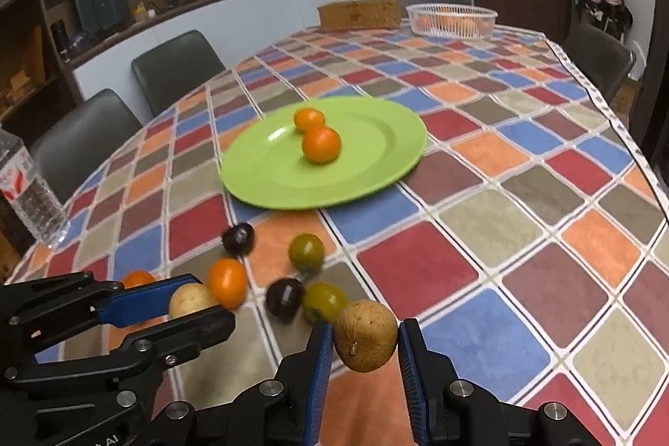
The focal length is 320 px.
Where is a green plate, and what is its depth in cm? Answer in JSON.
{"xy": [264, 167], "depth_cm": 32.1}
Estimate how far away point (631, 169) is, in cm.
27.8
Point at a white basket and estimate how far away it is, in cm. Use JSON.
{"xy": [447, 20], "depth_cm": 65.4}
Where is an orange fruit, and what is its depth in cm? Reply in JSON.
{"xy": [322, 142], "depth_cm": 29.3}
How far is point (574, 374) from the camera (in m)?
0.15
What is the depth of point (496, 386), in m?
0.16
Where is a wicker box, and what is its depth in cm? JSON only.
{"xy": [364, 14], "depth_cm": 80.0}
